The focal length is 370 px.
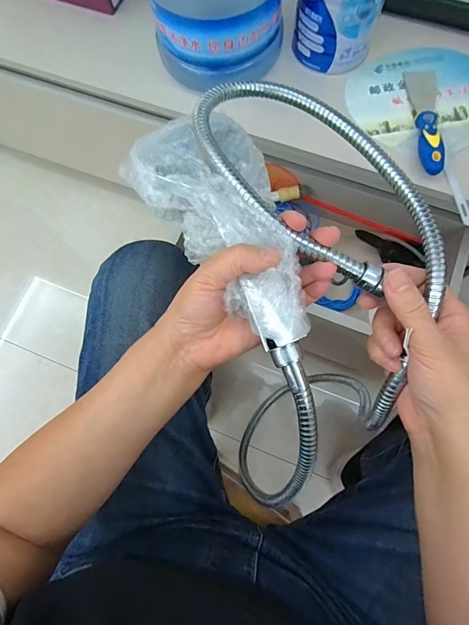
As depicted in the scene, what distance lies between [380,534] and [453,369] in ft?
0.77

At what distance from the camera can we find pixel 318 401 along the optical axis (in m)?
0.79

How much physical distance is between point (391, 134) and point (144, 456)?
0.57m

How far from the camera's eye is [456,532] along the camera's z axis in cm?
24.2

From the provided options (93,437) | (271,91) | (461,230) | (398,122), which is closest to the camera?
(93,437)

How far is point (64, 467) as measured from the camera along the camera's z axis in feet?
0.89

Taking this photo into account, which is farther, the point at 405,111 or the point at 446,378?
the point at 405,111

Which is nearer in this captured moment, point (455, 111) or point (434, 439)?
point (434, 439)

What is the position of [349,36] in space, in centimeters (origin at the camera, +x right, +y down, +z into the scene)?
(16.9, -40.7, 54.1)

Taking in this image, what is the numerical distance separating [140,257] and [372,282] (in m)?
0.23

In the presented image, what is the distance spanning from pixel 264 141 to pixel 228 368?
478 millimetres

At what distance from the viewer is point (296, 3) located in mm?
551

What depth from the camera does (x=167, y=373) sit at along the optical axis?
0.917ft

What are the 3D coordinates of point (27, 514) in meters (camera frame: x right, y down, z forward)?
(-0.148, 0.144, 0.262)

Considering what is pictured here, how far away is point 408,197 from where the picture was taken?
0.948 ft

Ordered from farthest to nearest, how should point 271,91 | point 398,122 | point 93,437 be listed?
1. point 398,122
2. point 271,91
3. point 93,437

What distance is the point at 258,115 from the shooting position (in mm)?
637

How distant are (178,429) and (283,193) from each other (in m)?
0.53

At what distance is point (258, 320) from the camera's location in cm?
25.0

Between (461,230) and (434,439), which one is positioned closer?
(434,439)

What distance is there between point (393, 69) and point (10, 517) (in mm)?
762

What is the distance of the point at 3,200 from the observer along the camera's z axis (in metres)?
1.13

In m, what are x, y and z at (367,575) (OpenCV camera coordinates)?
(0.130, 0.256, 0.358)
